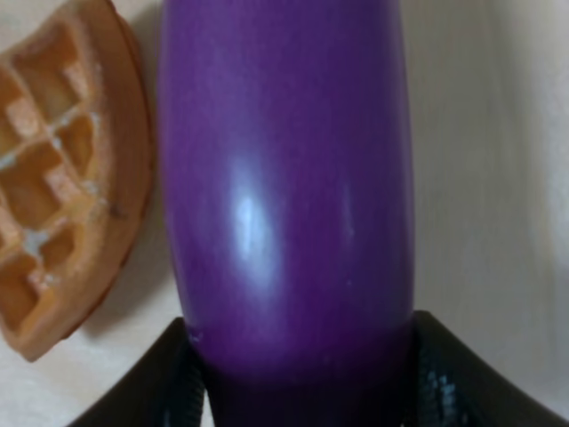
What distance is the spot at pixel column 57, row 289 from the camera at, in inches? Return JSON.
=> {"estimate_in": 6.2}
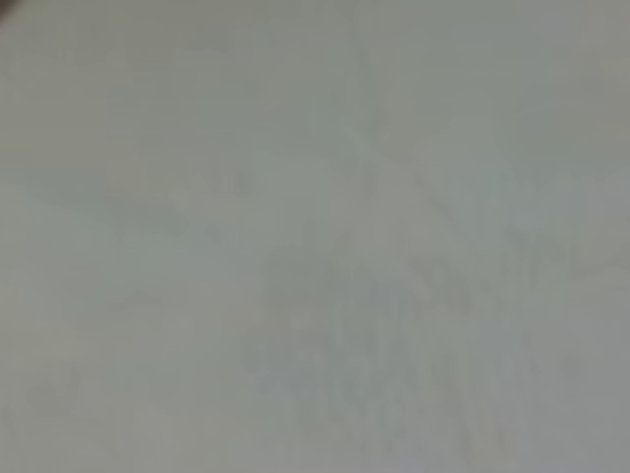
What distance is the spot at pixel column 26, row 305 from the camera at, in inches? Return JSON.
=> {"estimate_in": 17.7}
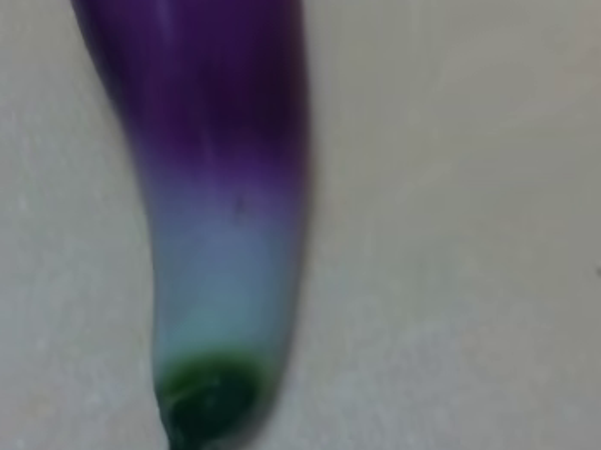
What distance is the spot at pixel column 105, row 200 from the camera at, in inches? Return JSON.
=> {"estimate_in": 9.6}
